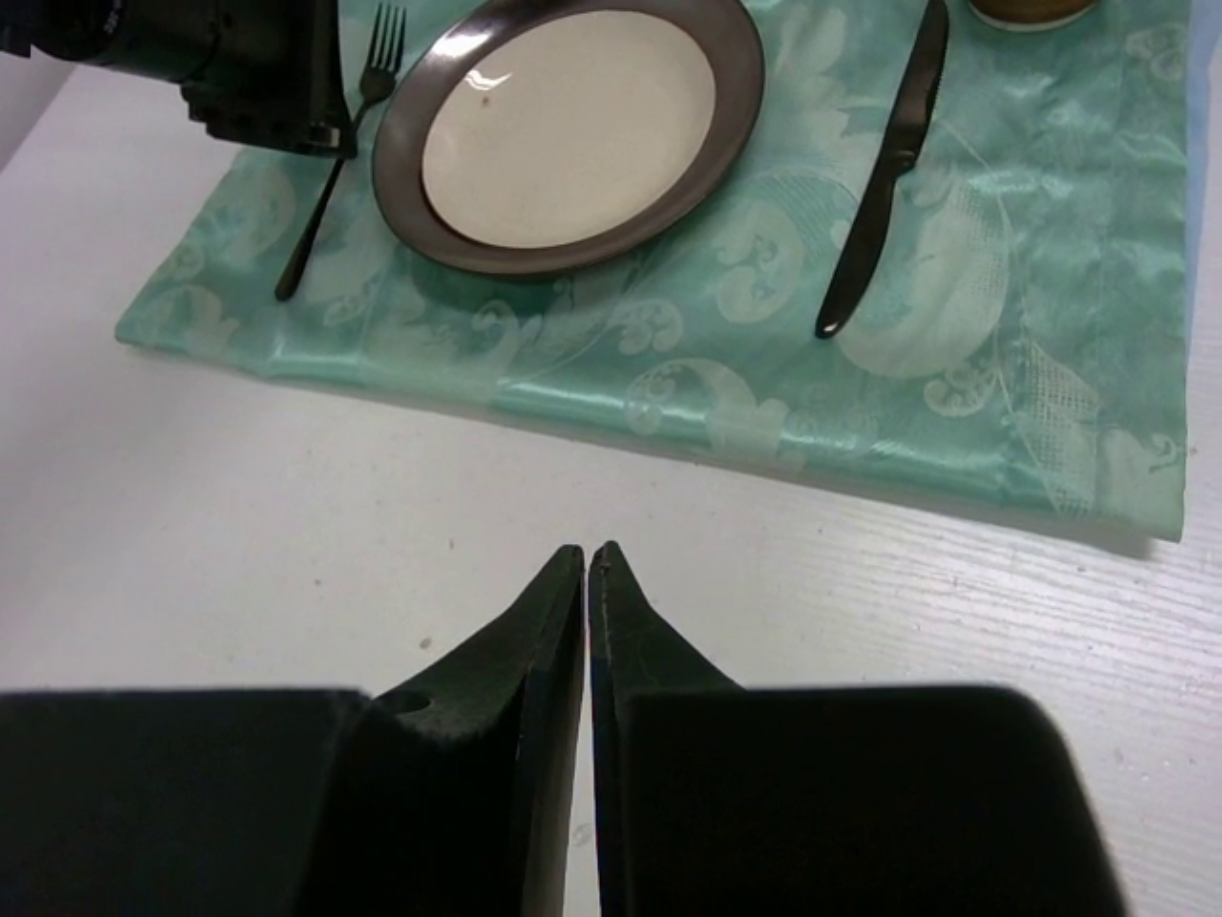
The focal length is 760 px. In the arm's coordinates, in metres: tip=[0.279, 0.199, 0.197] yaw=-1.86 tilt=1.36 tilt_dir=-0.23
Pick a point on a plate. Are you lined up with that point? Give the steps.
Plate: pixel (558, 132)
Going straight down, the gripper lands at: (726, 704)
Offset right in the picture ≈ -0.067 m
Offset up in the picture ≈ 0.311 m
Picture right, in the arm's axes = (cos(yaw), sin(yaw)) = (cos(-1.86), sin(-1.86)) = (-0.285, -0.958)
Picture up, in the arm's axes = (-sin(yaw), cos(yaw)) = (0.958, -0.285)
Move = offset right × picture right + offset up × picture up = -0.067 × (-0.285, -0.958) + 0.311 × (0.958, -0.285) = (0.317, -0.024) m
Goal = tip + move = (0.279, 0.199) + (0.317, -0.024) = (0.596, 0.175) m
Distance to move = √(0.317² + (-0.024)²) = 0.318 m
Lined up (within 0.02 m)? 0.318 ≥ 0.02, so no
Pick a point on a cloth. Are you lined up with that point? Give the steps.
Cloth: pixel (1003, 371)
Going straight down, the gripper lands at: (726, 704)
Offset right in the picture ≈ 0.125 m
Offset up in the picture ≈ 0.121 m
Picture right, in the arm's axes = (cos(yaw), sin(yaw)) = (cos(-1.86), sin(-1.86)) = (-0.285, -0.958)
Picture up, in the arm's axes = (-sin(yaw), cos(yaw)) = (0.958, -0.285)
Move = offset right × picture right + offset up × picture up = 0.125 × (-0.285, -0.958) + 0.121 × (0.958, -0.285) = (0.080, -0.154) m
Goal = tip + move = (0.279, 0.199) + (0.080, -0.154) = (0.359, 0.045) m
Distance to move = √(0.080² + (-0.154)²) = 0.174 m
Lined up (within 0.02 m)? 0.174 ≥ 0.02, so no
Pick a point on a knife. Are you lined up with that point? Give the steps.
Knife: pixel (919, 90)
Going straight down, the gripper lands at: (726, 704)
Offset right in the picture ≈ 0.124 m
Offset up in the picture ≈ 0.286 m
Picture right, in the arm's axes = (cos(yaw), sin(yaw)) = (cos(-1.86), sin(-1.86)) = (-0.285, -0.958)
Picture up, in the arm's axes = (-sin(yaw), cos(yaw)) = (0.958, -0.285)
Move = offset right × picture right + offset up × picture up = 0.124 × (-0.285, -0.958) + 0.286 × (0.958, -0.285) = (0.239, -0.200) m
Goal = tip + move = (0.279, 0.199) + (0.239, -0.200) = (0.518, -0.001) m
Distance to move = √(0.239² + (-0.200)²) = 0.312 m
Lined up (within 0.02 m)? 0.312 ≥ 0.02, so no
